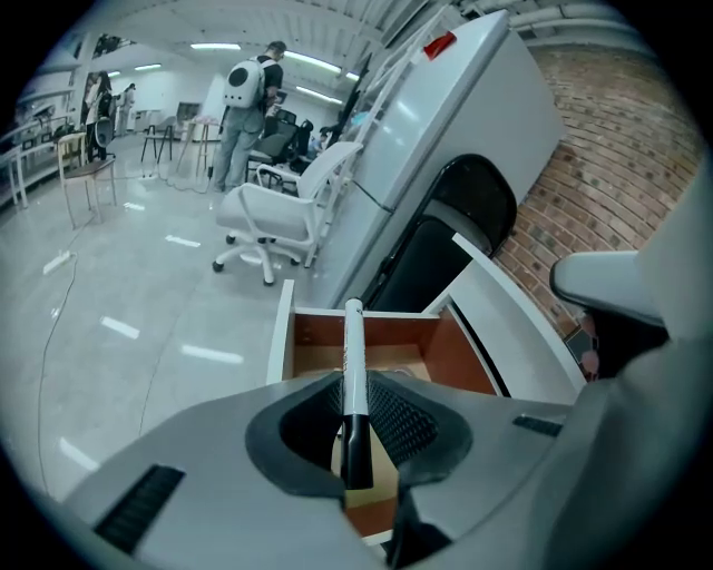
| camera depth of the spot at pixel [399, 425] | 69 mm |
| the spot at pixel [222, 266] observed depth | 827 mm |
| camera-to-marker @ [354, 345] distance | 125 mm |
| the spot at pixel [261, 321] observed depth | 759 mm |
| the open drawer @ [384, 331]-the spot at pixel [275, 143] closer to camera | the open drawer @ [384, 331] |
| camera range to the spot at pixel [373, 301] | 578 mm |
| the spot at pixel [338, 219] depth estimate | 824 mm |
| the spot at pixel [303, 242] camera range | 824 mm |
